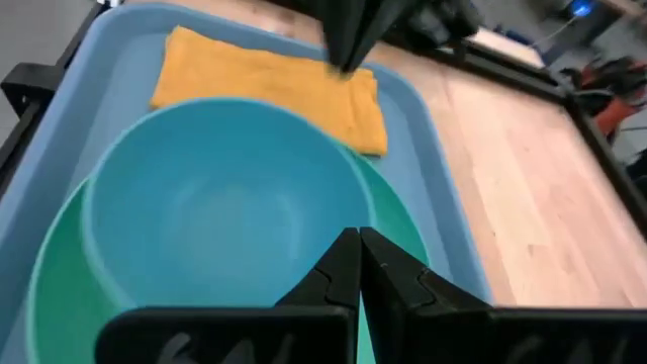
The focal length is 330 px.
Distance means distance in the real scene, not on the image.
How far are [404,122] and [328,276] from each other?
360 millimetres

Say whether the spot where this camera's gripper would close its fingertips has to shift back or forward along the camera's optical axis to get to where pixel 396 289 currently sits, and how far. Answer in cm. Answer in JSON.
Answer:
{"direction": "back", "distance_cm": 4.4}

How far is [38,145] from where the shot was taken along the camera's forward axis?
0.684ft

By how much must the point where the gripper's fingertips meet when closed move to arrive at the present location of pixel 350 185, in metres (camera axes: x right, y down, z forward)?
(0.005, -0.017, 0.089)

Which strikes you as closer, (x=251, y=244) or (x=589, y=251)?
(x=251, y=244)

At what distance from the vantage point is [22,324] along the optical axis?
178 millimetres

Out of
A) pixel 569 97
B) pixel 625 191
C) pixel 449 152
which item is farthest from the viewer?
pixel 569 97

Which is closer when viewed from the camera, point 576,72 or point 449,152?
point 449,152

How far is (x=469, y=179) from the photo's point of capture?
0.394m

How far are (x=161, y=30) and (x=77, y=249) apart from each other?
0.239m

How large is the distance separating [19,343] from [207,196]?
122 millimetres

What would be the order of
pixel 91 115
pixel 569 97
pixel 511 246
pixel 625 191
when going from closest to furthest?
pixel 91 115, pixel 511 246, pixel 625 191, pixel 569 97

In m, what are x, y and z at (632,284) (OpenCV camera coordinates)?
(0.382, 0.125, 0.402)

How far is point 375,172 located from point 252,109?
0.128m

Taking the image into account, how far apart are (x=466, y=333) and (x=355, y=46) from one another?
181 millimetres

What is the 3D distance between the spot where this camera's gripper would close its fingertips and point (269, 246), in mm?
123

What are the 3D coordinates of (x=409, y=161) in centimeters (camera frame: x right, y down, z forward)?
(9.6, -2.5, 36.9)

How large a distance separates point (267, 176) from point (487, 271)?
0.245m

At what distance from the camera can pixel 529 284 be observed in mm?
339

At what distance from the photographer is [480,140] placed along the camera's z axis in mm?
449

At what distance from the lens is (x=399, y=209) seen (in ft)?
0.924

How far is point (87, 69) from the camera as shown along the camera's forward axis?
0.834 feet

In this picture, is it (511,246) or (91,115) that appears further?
(511,246)

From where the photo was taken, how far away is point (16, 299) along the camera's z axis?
18.0cm

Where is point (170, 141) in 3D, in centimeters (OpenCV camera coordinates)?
(-9.1, -2.5, 19.2)

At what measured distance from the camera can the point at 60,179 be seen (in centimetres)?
21.6

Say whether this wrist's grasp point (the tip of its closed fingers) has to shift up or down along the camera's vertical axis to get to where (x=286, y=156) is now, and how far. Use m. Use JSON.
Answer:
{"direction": "up", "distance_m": 0.037}
